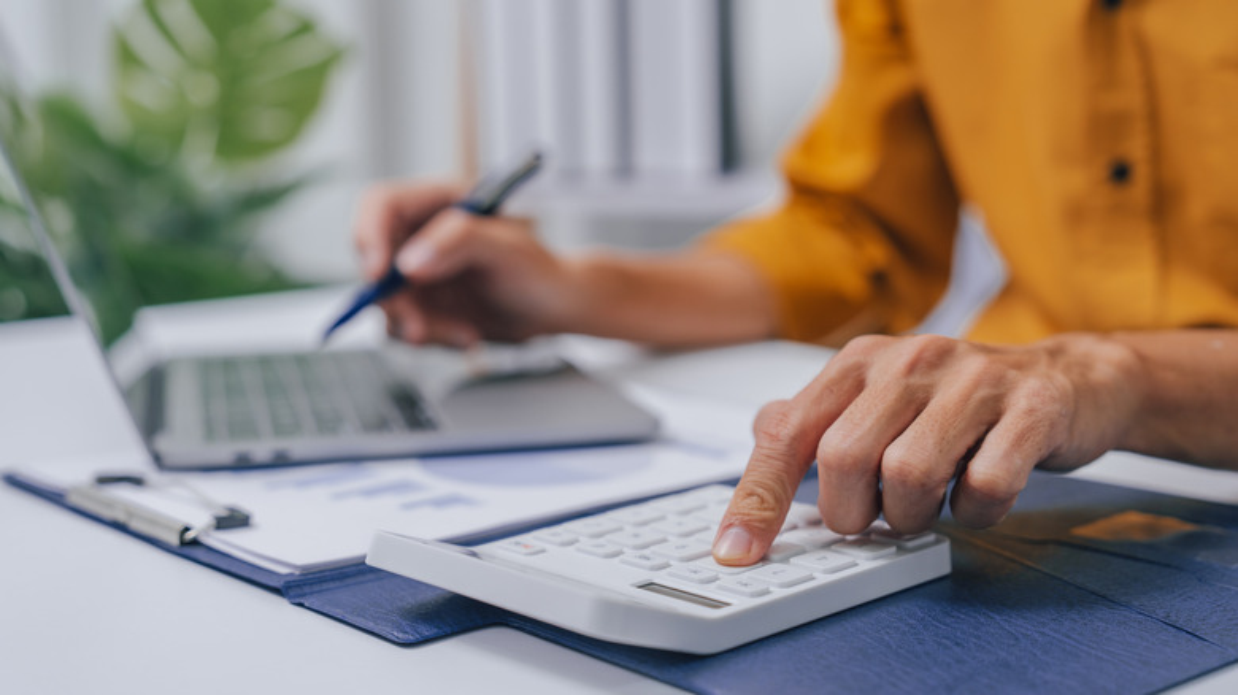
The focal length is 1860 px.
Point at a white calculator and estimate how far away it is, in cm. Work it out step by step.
Position in the image: (672, 572)
Edges: (367, 557), (948, 572)
Size in the image = sqrt((948 - 367)**2 + (572 - 557)**2) = 581 px
Physical size ~ 17.2 cm
Distance from the camera = focal length * physical size / size in the image = 1860 * 17.2 / 581 = 55.1 cm
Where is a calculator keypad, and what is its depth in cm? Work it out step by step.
Position in the image: (689, 549)
Edges: (492, 543), (934, 543)
Size in the image = 934 - 492 = 442 px
Physical size ~ 13.6 cm
Distance from the camera = focal length * physical size / size in the image = 1860 * 13.6 / 442 = 57.2 cm
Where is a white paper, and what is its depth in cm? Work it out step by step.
Position in the image: (440, 499)
Edges: (202, 537), (740, 460)
Size in the image = sqrt((740 - 202)**2 + (537 - 460)**2) = 543 px
Physical size ~ 19.9 cm
Distance from the camera = focal length * physical size / size in the image = 1860 * 19.9 / 543 = 68.2 cm
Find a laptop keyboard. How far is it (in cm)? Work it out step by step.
Position in the image: (305, 397)
Edges: (202, 394), (421, 399)
Size in the image = sqrt((421 - 202)**2 + (399 - 394)**2) = 219 px
Physical size ~ 9.7 cm
Distance from the camera = focal length * physical size / size in the image = 1860 * 9.7 / 219 = 82.4 cm
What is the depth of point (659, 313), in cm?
100.5
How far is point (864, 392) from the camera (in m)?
0.60
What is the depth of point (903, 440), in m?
0.58
